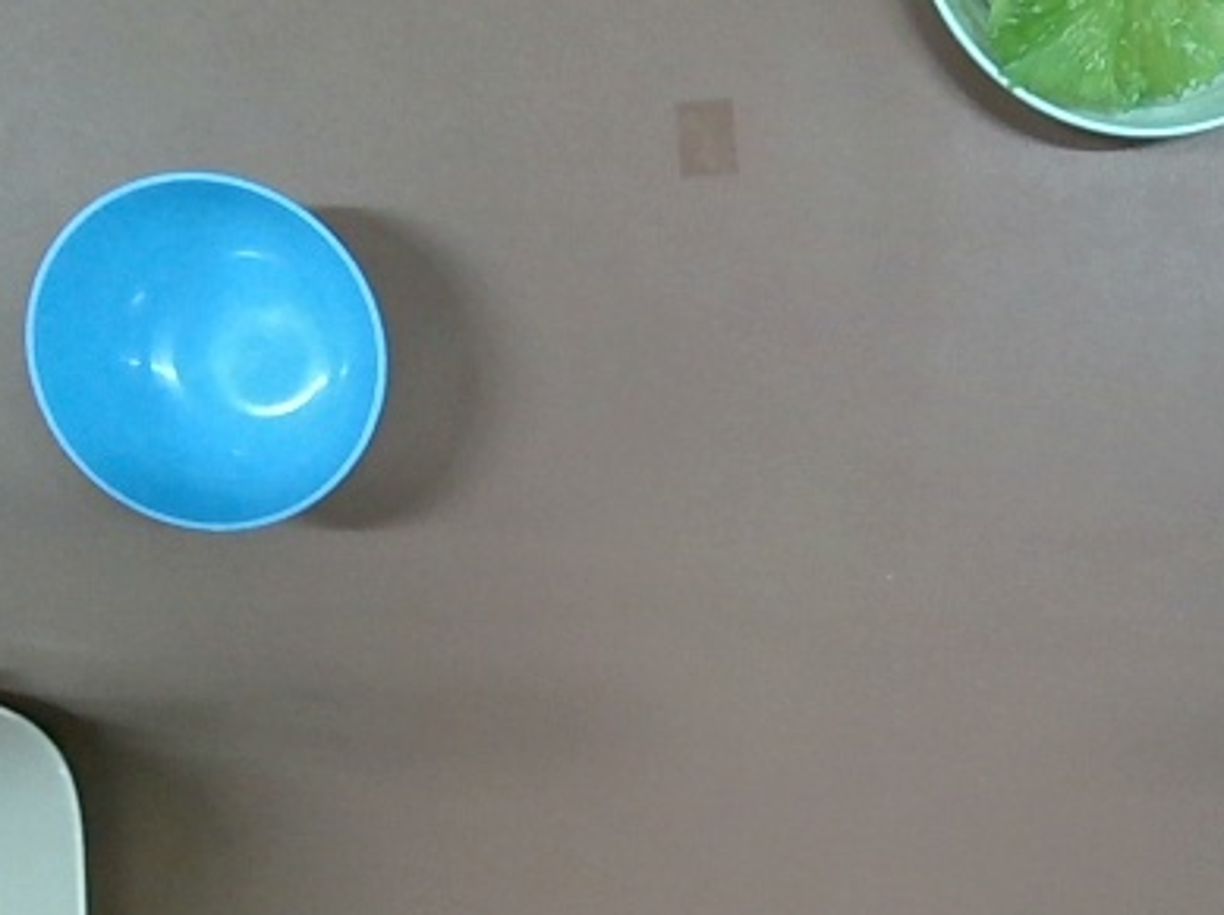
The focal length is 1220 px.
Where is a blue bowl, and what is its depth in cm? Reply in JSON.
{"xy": [206, 328], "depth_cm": 49.9}
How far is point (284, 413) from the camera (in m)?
0.51
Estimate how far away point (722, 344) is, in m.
0.52
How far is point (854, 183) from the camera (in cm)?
50.5
